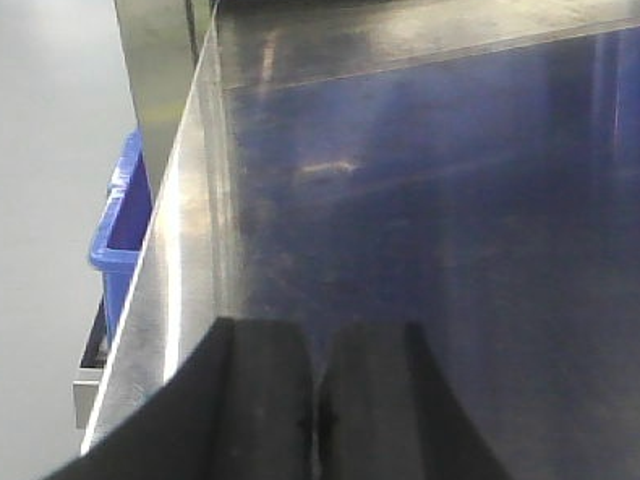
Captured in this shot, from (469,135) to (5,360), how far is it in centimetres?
121.9

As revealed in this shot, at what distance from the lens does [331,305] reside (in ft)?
0.928

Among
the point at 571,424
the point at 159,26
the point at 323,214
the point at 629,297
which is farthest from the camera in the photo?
the point at 159,26

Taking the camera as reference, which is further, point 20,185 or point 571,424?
point 20,185

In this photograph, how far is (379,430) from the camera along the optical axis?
3.43 inches

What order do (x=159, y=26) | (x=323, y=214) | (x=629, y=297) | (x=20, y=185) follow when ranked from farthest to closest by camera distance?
(x=20, y=185)
(x=159, y=26)
(x=323, y=214)
(x=629, y=297)

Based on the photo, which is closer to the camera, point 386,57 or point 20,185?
point 386,57

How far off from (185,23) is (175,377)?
0.490 meters

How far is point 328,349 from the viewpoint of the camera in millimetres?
307

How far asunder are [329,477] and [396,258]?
227 millimetres

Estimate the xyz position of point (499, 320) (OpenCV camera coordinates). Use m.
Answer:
(0.062, 0.027, 0.280)

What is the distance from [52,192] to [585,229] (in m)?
1.650

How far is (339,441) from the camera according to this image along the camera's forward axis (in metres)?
0.086

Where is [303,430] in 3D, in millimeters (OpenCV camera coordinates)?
(-2, 21, 89)

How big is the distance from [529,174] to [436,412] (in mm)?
295

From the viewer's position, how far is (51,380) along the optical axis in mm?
1379

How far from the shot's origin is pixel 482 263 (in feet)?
1.016

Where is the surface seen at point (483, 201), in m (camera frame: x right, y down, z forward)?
(0.071, -0.017, 0.348)

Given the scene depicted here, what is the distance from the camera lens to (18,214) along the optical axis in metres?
1.748

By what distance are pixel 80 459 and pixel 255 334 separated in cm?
3.0

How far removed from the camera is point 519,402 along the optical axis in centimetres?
24.9

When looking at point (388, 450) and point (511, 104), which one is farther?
point (511, 104)

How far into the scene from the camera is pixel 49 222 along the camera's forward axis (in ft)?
5.652
